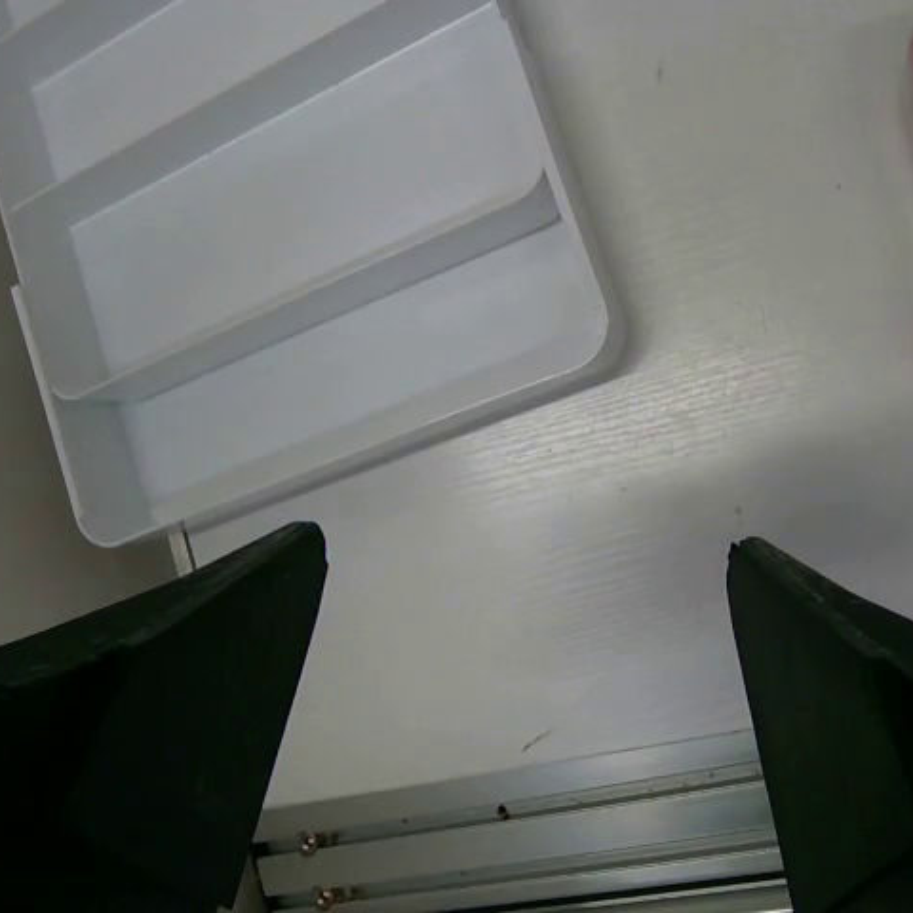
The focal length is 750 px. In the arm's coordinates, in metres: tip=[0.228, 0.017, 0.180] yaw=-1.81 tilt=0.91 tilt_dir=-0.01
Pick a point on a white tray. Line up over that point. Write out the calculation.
White tray: pixel (305, 252)
Going straight down, the gripper lands at: (653, 501)
Gap right in the picture ~ -0.163 m
Gap up in the picture ~ 0.114 m
Picture right, in the arm's axes = (cos(yaw), sin(yaw)) = (cos(-1.81), sin(-1.81)) = (-0.237, -0.972)
Picture up, in the arm's axes = (-sin(yaw), cos(yaw)) = (0.972, -0.237)
Move = gap right * picture right + gap up * picture up = -0.163 * (-0.237, -0.972) + 0.114 * (0.972, -0.237) = (0.149, 0.131) m
Goal = tip + move = (0.228, 0.017) + (0.149, 0.131) = (0.377, 0.148) m
Distance to move = sqrt(0.149**2 + 0.131**2) = 0.198 m
Lined up before moving (within 0.02 m)? 0.198 >= 0.02, so no
